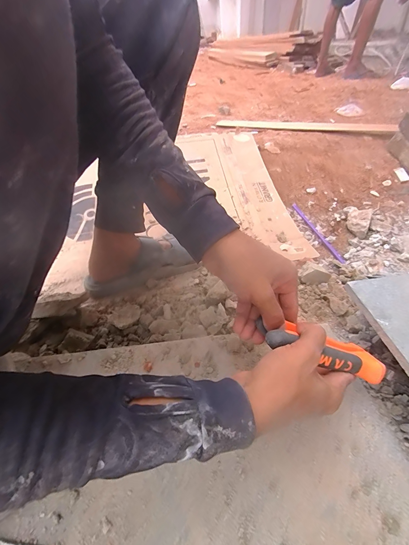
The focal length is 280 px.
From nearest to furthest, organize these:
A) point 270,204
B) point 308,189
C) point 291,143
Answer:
point 270,204 → point 308,189 → point 291,143

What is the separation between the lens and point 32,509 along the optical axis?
259 millimetres

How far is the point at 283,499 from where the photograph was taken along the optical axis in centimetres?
25.5

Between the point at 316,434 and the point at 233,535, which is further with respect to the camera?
the point at 316,434

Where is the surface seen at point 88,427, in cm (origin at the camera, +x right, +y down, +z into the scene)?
(-7.1, 9.6, 17.4)

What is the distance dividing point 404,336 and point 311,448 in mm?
145

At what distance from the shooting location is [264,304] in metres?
0.261

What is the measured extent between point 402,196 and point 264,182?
1.281 ft

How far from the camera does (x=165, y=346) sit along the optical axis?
387mm

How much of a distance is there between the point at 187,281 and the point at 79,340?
0.211 m

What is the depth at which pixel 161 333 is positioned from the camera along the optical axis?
0.423 metres

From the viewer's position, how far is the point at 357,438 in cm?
28.9

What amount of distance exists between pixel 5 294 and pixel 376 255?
675mm

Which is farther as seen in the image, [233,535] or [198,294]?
[198,294]

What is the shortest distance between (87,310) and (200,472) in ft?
1.018

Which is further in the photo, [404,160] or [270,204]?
[404,160]

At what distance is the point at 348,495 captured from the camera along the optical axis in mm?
254

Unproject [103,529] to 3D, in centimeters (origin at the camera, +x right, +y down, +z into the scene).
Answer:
(-8.8, 22.5, 24.5)

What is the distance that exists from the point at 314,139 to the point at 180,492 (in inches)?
43.49

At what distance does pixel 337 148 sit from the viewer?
98.0 centimetres

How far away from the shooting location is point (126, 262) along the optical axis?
53.1cm

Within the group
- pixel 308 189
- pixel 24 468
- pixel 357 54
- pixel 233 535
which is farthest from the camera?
pixel 357 54

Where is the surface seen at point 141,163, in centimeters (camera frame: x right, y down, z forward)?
(-6.0, -10.4, 26.7)
